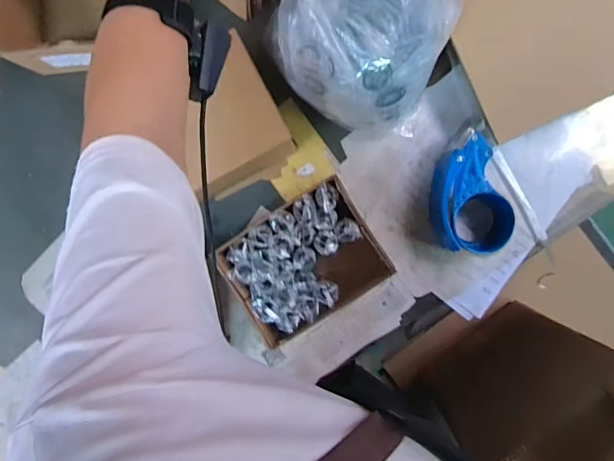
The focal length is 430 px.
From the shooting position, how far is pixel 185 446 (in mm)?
198

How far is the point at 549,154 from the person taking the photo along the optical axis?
589 millimetres

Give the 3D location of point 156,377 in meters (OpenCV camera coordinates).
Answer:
(-0.074, 0.072, 0.212)

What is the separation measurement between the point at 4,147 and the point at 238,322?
43.9 cm

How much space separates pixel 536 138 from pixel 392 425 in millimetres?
470

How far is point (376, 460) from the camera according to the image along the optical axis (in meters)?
0.248

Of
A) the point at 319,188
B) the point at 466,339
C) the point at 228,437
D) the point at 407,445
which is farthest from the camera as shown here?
the point at 466,339

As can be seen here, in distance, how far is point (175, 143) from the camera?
349 millimetres

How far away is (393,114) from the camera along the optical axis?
0.555 meters

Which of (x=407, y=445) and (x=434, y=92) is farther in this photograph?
(x=434, y=92)

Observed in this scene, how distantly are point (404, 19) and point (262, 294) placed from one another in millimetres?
346

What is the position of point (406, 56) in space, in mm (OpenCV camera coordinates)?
(105, -184, 458)

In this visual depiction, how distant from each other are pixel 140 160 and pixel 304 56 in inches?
9.83

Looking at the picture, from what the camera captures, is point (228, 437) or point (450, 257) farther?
point (450, 257)

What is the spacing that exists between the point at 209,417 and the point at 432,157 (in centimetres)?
48.1

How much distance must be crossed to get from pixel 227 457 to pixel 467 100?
540 mm

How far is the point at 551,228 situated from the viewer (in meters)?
0.593

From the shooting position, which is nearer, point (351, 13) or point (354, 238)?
point (351, 13)

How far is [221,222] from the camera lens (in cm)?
61.2

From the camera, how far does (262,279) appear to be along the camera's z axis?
0.530 metres

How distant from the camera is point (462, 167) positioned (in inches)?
21.16

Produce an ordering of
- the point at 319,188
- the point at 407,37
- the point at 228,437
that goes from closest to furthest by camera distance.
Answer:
the point at 228,437 → the point at 407,37 → the point at 319,188

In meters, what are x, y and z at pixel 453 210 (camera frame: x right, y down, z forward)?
(0.183, -0.025, 0.540)
